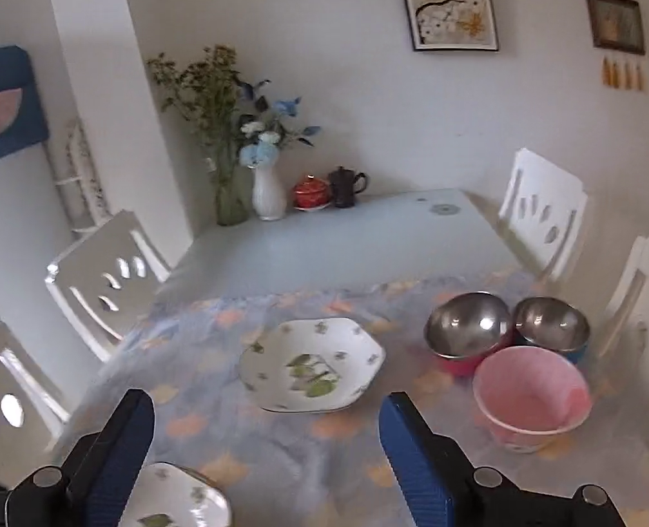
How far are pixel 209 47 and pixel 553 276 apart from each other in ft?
3.451

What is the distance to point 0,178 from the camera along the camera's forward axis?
91.1 centimetres

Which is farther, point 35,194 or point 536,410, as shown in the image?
point 35,194

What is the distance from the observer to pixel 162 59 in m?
0.894

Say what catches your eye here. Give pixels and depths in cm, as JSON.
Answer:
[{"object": "floral cloth", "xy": [322, 482], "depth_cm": 38.0}, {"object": "dark pot", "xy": [345, 185], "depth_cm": 112.2}, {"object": "pink bowl", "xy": [532, 398], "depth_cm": 42.6}, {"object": "red cup", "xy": [310, 192], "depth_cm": 111.9}, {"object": "single floral plate", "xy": [313, 363], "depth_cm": 55.8}]

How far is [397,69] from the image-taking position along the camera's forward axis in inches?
40.63

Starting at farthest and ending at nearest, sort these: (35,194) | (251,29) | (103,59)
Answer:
(35,194) > (251,29) > (103,59)

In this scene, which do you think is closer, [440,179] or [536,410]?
[536,410]

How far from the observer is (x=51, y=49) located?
0.973m

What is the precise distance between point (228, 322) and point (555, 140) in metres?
1.132

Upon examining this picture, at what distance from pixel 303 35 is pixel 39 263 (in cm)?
111.1

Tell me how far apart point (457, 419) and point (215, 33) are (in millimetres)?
1102

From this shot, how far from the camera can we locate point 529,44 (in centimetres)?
95.8

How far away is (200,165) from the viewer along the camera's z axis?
1.090 m

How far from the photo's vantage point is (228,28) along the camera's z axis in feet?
3.174

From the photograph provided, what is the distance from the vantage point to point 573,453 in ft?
1.155

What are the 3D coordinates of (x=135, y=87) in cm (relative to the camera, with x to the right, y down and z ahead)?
(-47.3, -47.6, 88.3)

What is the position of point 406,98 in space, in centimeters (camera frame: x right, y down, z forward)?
(24.9, -47.6, 107.1)
